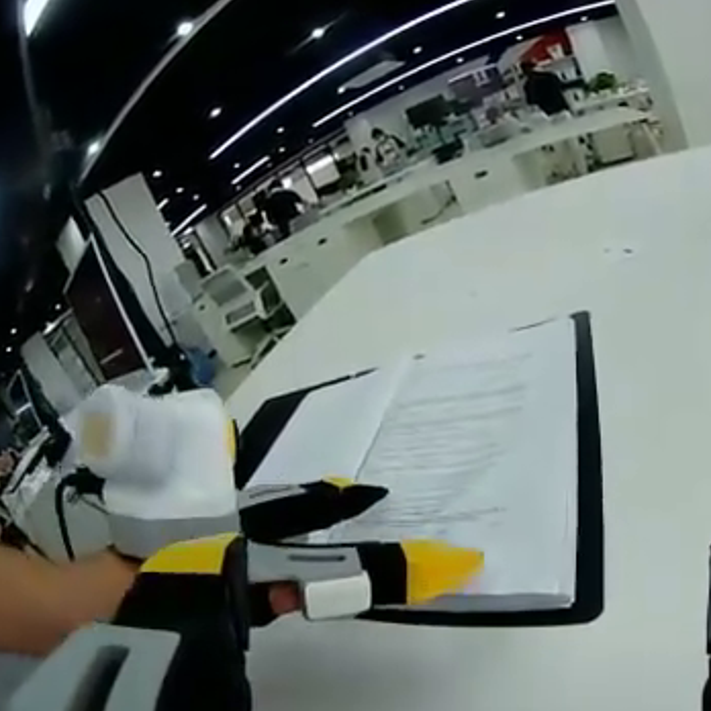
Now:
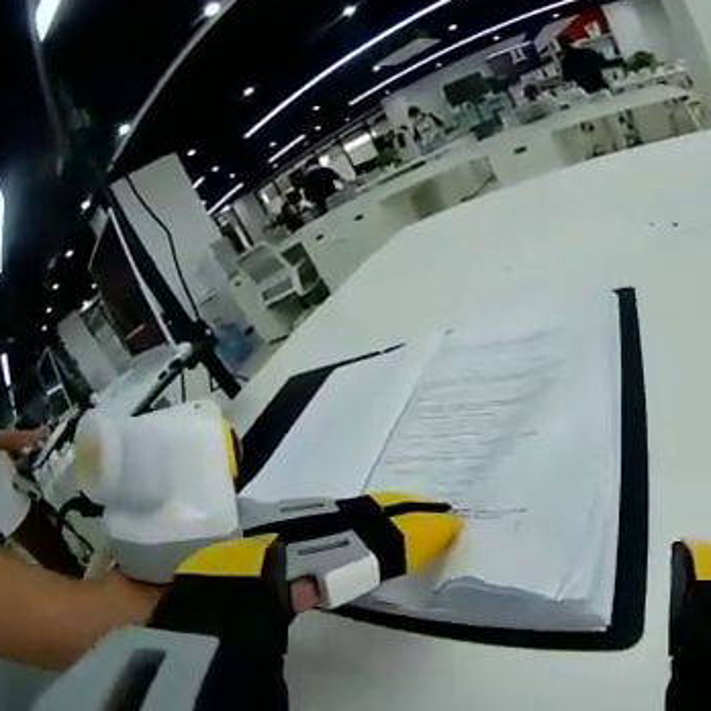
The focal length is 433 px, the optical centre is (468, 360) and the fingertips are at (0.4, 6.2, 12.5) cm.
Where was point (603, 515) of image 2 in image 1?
[564, 512]
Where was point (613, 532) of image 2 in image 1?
[574, 525]
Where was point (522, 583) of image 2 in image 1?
[496, 572]
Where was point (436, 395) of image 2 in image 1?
[408, 413]
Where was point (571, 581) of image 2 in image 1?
[538, 567]
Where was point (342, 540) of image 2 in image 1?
[338, 555]
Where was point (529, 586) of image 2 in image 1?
[502, 574]
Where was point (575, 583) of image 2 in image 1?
[542, 569]
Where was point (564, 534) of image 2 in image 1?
[531, 529]
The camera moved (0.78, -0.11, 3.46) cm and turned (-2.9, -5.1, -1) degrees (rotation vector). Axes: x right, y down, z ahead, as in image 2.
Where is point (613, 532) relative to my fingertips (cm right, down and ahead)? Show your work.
In image 1: (574, 525)
Lens distortion: too large to triangulate
Estimated depth ≈ 19.4 cm
Right of the camera ≈ 7.2 cm
Down from the camera ≈ 8.5 cm
From the fingertips = (right, down, depth) - fingertips = (7.2, 8.5, 19.4) - (0.4, 6.2, 12.5) = (6.8, 2.3, 6.9) cm
Would closing now pinch that exact spot? no
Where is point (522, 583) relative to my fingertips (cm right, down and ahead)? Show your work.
In image 1: (496, 572)
Lens distortion: significant, but it mostly cancels in the depth
Corrected for the turn = (496, 572) rotated by (2.9, 5.1, 1) degrees = (530, 548)
Shift in y = 548 - 583 = -35 px
Pixels from centre = 548 - 360 = 188 px
Depth = (focal length × move down - pixels from centre × move ahead) / shift = (433 × (-0.11) - 188 × 3.46) / (-35) = (-47.63 - 650.48) / (-35) = -698.11 / (-35) = 19.9 cm
Right of the camera ≈ 2.7 cm
Down from the camera ≈ 11.4 cm
From the fingertips = (right, down, depth) - fingertips = (2.7, 11.4, 19.9) - (0.4, 6.2, 12.5) = (2.3, 5.2, 7.4) cm
Would closing now pinch that exact spot? no
